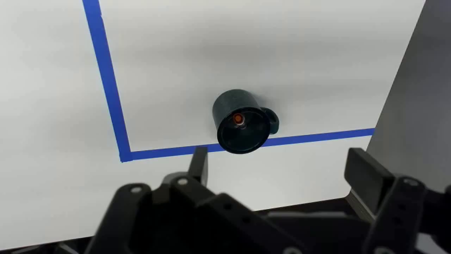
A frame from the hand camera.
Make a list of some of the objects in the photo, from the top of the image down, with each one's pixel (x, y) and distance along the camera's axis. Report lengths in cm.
dark green mug: [242, 126]; 55.3 cm
blue tape: [330, 135]; 65.1 cm

